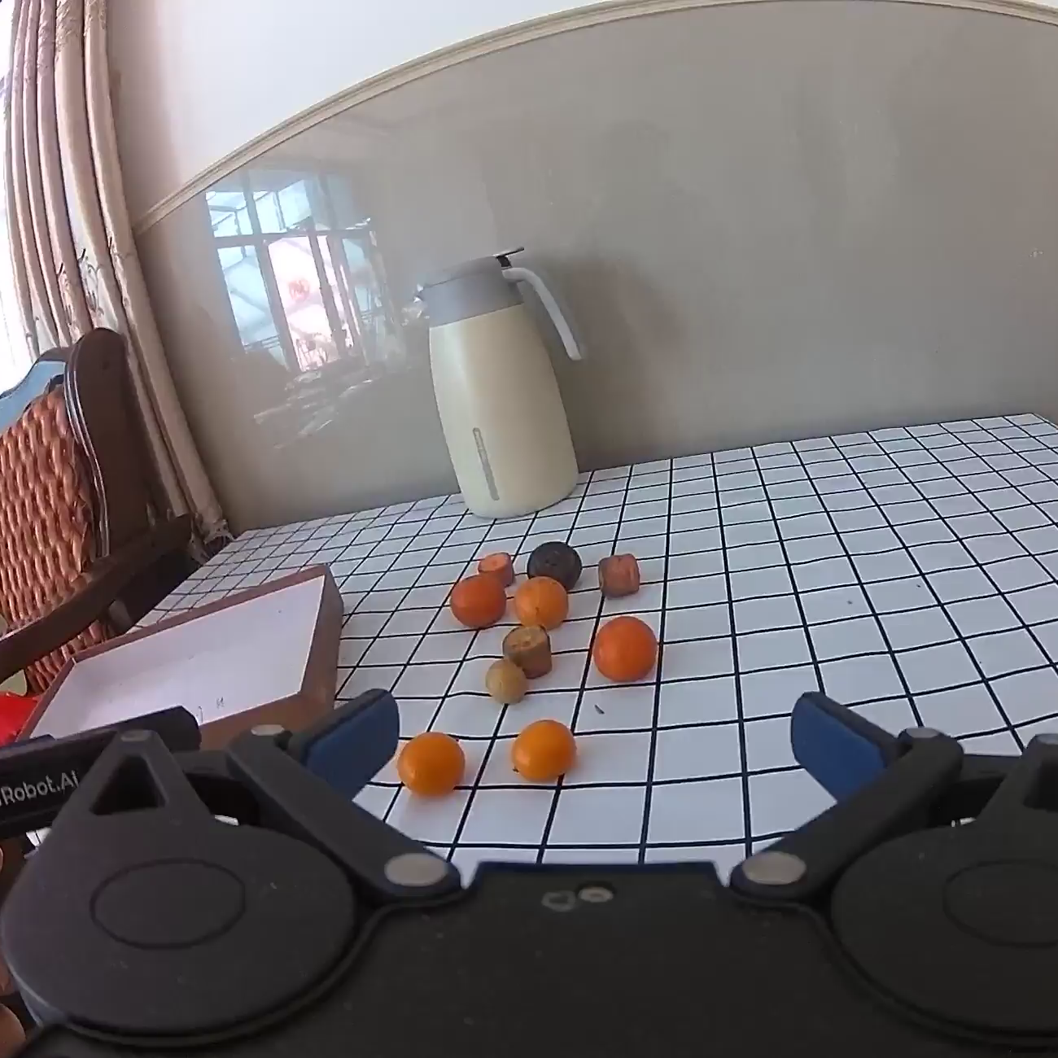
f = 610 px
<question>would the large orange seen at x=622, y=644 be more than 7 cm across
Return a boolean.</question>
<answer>False</answer>
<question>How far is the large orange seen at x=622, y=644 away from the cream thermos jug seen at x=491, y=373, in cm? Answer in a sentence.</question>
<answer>The cream thermos jug seen at x=491, y=373 lies at a distance from the large orange seen at x=622, y=644 of about 34.2 cm.</answer>
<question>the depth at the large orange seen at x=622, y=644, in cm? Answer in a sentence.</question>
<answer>The distance from the camera to the large orange seen at x=622, y=644 is 34.4 cm.</answer>
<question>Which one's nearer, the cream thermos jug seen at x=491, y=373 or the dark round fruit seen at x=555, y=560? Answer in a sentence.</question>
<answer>Between the cream thermos jug seen at x=491, y=373 and the dark round fruit seen at x=555, y=560, the one more in the foreground is the dark round fruit.</answer>
